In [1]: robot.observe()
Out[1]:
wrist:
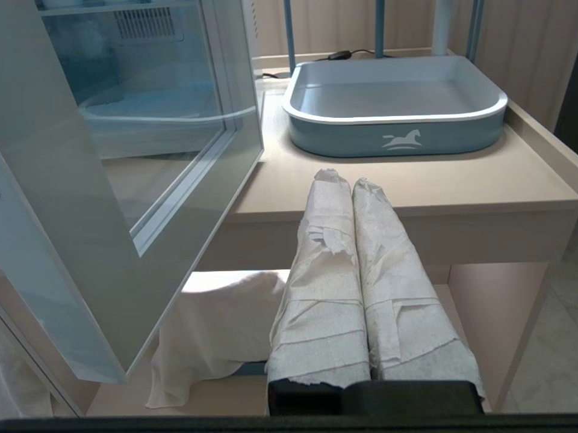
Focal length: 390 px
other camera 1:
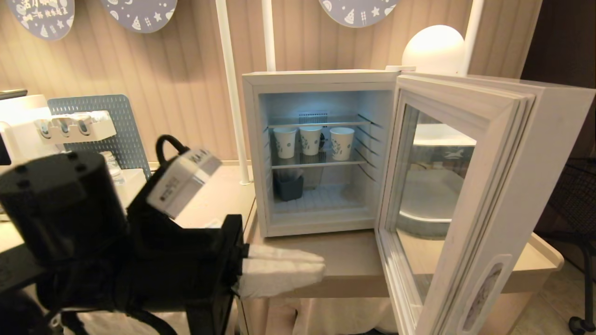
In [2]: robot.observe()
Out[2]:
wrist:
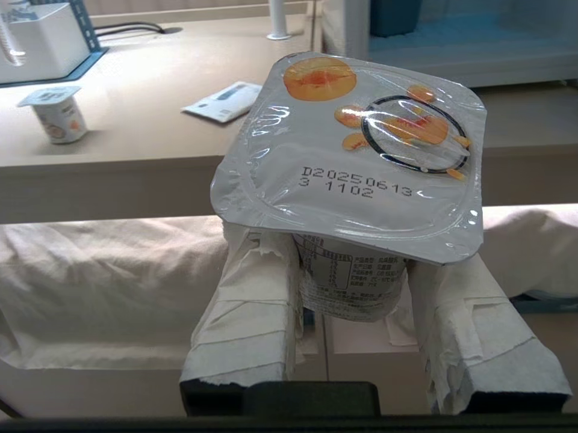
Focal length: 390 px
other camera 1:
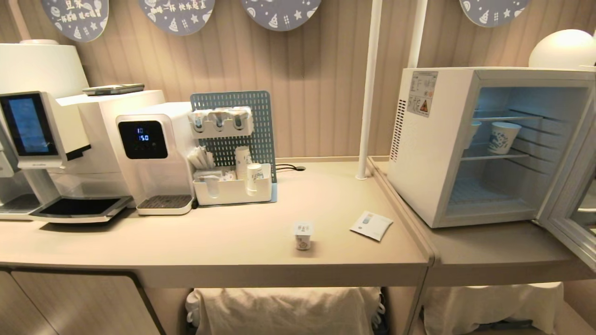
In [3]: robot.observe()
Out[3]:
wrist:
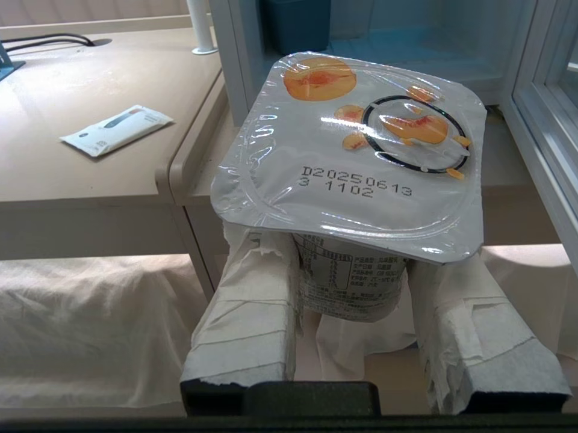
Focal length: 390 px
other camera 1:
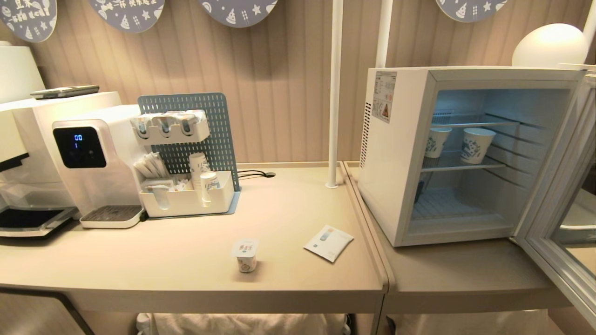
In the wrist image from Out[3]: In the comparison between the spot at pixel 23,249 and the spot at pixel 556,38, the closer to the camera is the spot at pixel 556,38.
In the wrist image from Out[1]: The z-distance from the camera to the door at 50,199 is 0.213 m.
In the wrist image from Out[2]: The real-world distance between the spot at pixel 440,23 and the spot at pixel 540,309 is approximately 0.624 m.
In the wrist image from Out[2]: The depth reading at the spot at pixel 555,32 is 0.562 m.
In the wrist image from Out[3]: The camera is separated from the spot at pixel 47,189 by 0.469 m.
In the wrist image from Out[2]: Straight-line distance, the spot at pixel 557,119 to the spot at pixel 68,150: 0.653 m.
